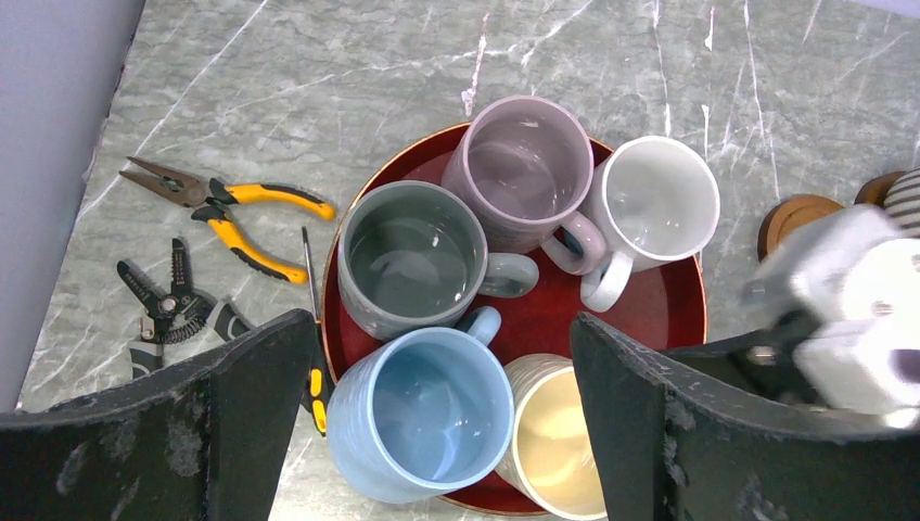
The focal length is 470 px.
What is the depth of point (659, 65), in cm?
44.3
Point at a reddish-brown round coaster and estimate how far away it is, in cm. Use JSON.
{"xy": [803, 208], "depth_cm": 42.7}
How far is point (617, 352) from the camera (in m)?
0.106
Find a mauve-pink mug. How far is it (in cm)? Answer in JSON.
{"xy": [519, 173], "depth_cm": 39.2}
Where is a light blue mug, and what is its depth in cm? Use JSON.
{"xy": [420, 418], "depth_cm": 33.8}
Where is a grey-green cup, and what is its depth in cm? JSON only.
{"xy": [417, 261], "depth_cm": 36.8}
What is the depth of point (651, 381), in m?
0.088
